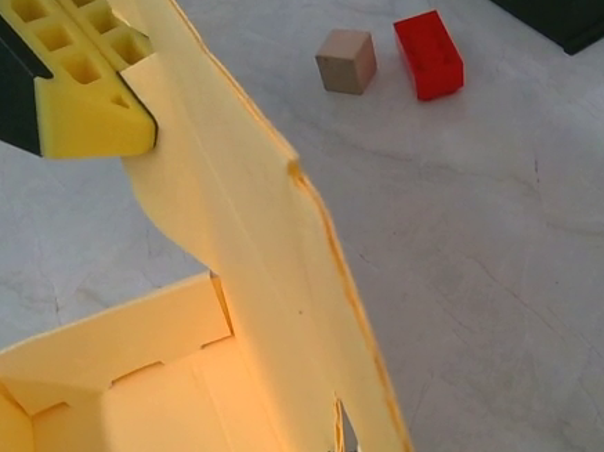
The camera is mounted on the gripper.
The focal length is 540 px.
- What does the tan cube measure across (inches)?
= 1.6
- The small red block @ column 429, row 54 to the tan cube @ column 346, row 61, how far (inches)?
= 2.2
